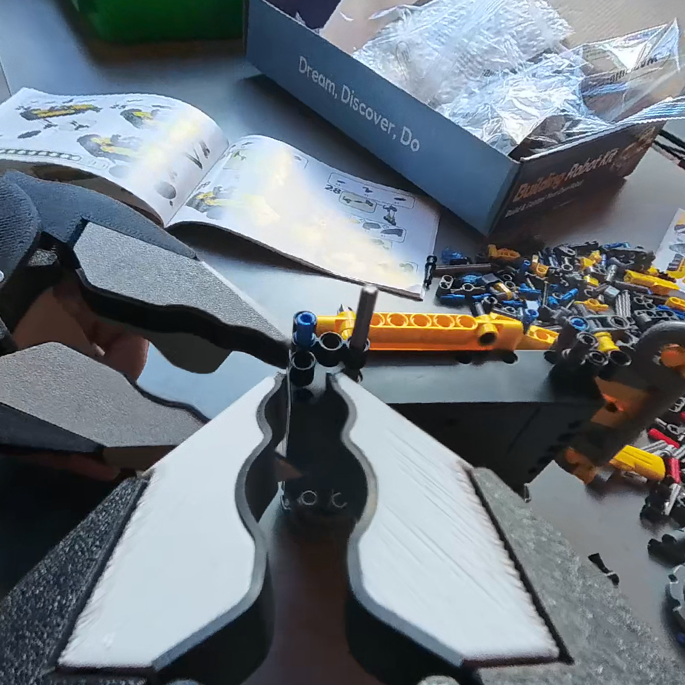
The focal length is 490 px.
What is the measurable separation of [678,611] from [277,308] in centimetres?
25.6

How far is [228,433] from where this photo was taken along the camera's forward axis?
105mm

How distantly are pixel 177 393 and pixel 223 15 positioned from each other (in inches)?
19.23

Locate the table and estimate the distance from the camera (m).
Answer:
(582,514), 0.243 m

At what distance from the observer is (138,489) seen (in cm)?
8.5

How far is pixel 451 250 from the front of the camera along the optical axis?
385 mm

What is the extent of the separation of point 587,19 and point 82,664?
67.2 centimetres

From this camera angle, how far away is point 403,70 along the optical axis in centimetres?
50.0

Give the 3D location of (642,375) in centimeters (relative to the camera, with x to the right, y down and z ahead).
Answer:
(10.2, 1.4, 17.5)

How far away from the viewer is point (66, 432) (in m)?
0.139

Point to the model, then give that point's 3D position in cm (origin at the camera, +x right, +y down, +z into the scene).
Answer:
(487, 408), at (4.8, 2.4, 16.6)

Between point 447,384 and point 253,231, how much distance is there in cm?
22.1

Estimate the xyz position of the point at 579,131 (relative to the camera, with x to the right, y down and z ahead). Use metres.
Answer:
(0.189, -0.163, 0.450)

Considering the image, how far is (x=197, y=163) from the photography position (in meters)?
0.393

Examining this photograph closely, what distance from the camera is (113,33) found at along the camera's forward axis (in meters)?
0.534

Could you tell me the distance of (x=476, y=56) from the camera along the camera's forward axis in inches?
20.20
